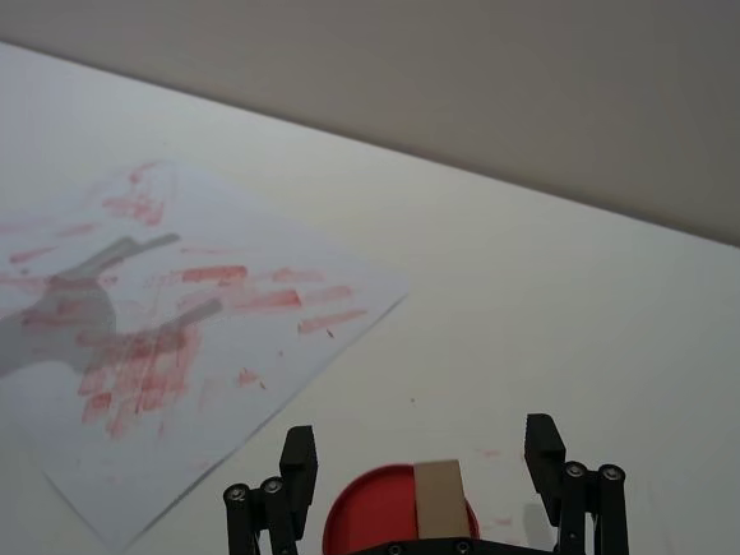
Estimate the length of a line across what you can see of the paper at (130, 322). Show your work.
Actual size ≈ 20.5 cm
Opposite edges: (21, 421), (263, 203)
Apparent size = √((263 - 21)² + (421 - 203)²) = 326 px
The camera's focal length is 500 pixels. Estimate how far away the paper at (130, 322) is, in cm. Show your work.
Distance = focal length · actual size / apparent size = 500 · 20.5 / 326 = 31.4 cm
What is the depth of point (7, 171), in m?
0.406
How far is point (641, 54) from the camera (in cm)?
33.4
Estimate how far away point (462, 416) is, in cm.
25.4
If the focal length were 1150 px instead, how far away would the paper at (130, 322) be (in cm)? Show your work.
Distance = focal length · actual size / apparent size = 1150 · 20.5 / 326 = 72.3 cm
